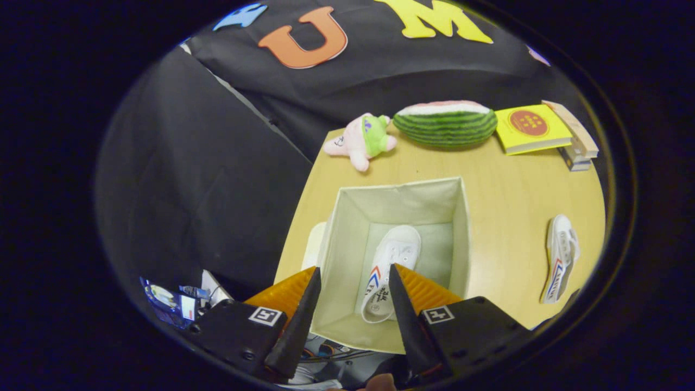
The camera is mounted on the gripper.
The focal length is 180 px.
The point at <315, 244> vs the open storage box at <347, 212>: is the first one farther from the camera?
yes
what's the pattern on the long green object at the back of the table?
dark and light green watermelon stripes
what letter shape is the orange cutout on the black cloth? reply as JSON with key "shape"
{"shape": "U"}
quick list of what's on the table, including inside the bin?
A pink and green plush toy, a watermelon-look cushion or toy, a yellow book or box with other book-like items, an open fabric bin, and two white shoes, one of them in the bin.
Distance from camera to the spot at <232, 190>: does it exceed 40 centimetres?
yes
